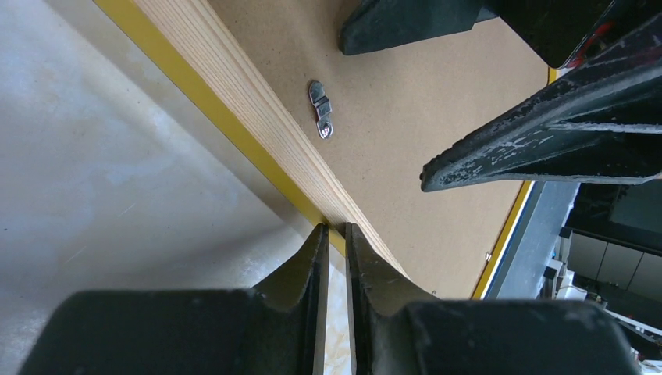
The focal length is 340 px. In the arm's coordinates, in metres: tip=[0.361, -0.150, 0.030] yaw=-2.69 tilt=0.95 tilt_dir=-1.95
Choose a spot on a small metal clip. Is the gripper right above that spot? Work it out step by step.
Small metal clip: pixel (320, 101)
Going straight down, the gripper lands at: (336, 231)
Offset right in the picture ≈ -0.003 m
Offset up in the picture ≈ 0.055 m
Picture right, in the arm's axes = (cos(yaw), sin(yaw)) = (cos(-2.69), sin(-2.69)) = (-0.900, -0.436)
Picture up, in the arm's axes = (-sin(yaw), cos(yaw)) = (0.436, -0.900)
Move = offset right × picture right + offset up × picture up = -0.003 × (-0.900, -0.436) + 0.055 × (0.436, -0.900) = (0.027, -0.048) m
Goal = tip + move = (0.361, -0.150) + (0.027, -0.048) = (0.388, -0.198) m
Length of the move = √(0.027² + (-0.048)²) = 0.055 m
Lined up (within 0.02 m)? 0.055 ≥ 0.02, so no
